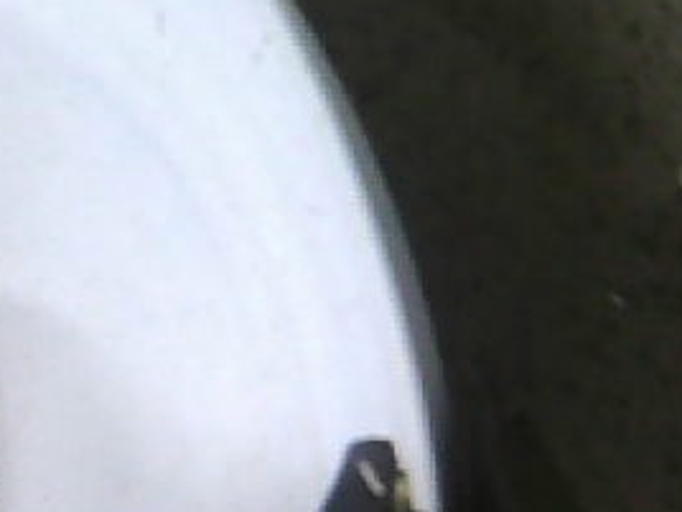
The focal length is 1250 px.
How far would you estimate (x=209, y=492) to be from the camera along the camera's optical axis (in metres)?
0.155

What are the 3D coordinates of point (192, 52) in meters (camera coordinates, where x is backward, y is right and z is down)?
(-0.149, -0.018, -0.024)

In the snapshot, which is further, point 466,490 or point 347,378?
point 347,378

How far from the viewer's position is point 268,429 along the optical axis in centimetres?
14.9

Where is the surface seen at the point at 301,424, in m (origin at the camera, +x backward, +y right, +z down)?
(-0.144, -0.004, 0.019)

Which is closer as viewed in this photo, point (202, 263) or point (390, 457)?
point (390, 457)

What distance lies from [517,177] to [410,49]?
27 mm

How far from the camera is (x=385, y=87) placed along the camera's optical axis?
197 mm

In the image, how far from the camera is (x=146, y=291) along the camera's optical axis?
0.161 meters

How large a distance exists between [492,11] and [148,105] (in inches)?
2.42

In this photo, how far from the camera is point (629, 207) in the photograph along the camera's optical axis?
18.3 cm

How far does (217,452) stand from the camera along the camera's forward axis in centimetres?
15.5

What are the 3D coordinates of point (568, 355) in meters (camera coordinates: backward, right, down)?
(-0.185, 0.034, 0.015)

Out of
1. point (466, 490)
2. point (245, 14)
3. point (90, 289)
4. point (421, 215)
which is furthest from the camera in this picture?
point (421, 215)

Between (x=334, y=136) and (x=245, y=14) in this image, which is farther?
(x=245, y=14)

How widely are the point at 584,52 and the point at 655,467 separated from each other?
0.062 meters

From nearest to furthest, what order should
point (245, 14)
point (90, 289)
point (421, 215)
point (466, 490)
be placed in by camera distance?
point (466, 490) < point (245, 14) < point (90, 289) < point (421, 215)

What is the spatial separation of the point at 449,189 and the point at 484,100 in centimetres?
1.5

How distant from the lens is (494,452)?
0.108 meters

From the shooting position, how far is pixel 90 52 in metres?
0.163

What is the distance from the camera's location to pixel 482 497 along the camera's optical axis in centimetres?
10.3

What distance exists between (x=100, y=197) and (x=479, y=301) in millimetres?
60

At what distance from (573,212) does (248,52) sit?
0.066m
